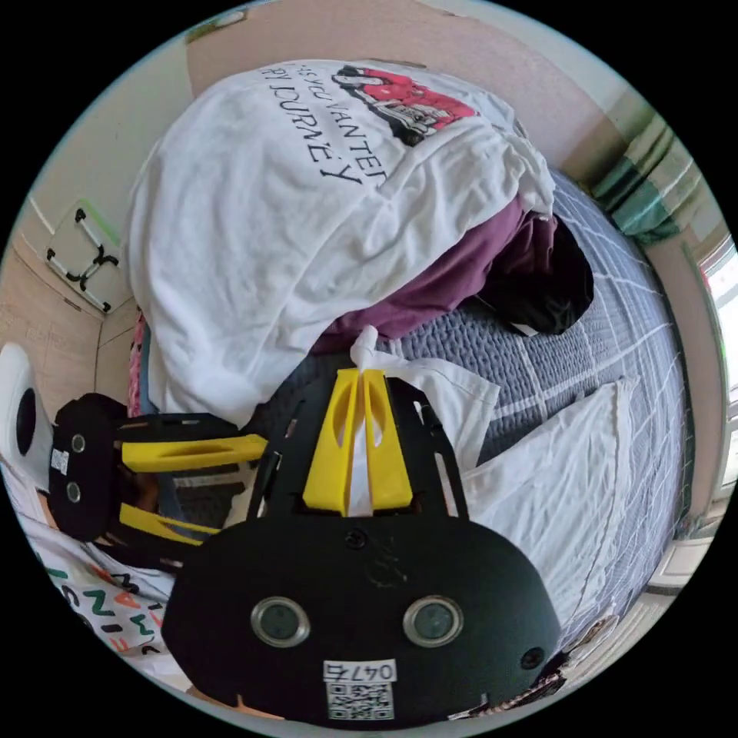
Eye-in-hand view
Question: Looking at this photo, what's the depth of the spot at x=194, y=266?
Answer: 10.7 cm from the camera.

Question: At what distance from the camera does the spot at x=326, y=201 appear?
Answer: I'd estimate 11.4 cm.

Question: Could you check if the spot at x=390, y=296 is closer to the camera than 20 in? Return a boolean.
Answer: true

